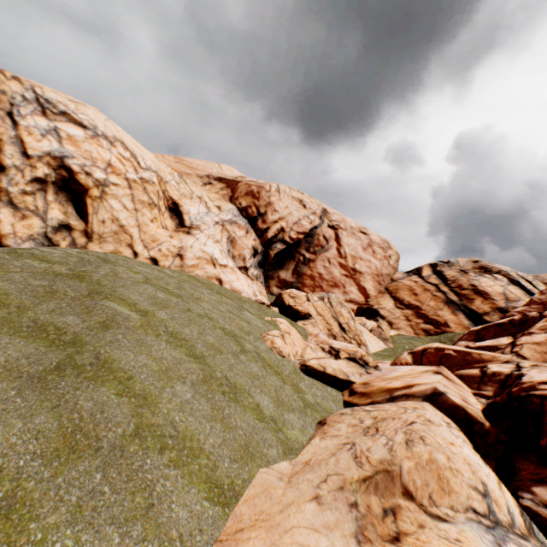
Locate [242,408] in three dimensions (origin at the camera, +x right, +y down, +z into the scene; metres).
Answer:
(-1.05, 4.55, 9.19)

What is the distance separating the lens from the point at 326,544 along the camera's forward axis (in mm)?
5375

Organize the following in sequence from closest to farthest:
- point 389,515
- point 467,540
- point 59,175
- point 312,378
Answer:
point 467,540 < point 389,515 < point 312,378 < point 59,175

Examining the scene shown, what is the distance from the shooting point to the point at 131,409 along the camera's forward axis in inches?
282

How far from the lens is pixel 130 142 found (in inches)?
907

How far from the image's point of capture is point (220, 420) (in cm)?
829

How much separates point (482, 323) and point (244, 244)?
2830 centimetres

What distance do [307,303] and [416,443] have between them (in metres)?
17.0

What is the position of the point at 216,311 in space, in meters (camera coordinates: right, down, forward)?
(-3.19, 2.13, 15.35)

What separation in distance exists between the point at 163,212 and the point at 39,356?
18759mm

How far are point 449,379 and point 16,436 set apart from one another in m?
16.2

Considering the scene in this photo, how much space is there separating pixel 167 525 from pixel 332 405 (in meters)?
8.55

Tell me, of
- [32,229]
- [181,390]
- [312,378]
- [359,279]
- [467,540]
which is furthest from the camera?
[359,279]

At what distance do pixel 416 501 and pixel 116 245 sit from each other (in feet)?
70.7

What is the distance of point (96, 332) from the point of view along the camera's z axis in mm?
9523

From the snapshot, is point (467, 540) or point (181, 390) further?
point (181, 390)

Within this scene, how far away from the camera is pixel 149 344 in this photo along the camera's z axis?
997 cm

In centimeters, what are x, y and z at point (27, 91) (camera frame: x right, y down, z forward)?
(-1520, -1129, 1692)

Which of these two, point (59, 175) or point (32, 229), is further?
point (59, 175)

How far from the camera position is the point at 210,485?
650cm

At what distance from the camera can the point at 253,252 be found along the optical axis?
32.0 meters

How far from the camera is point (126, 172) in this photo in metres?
20.9
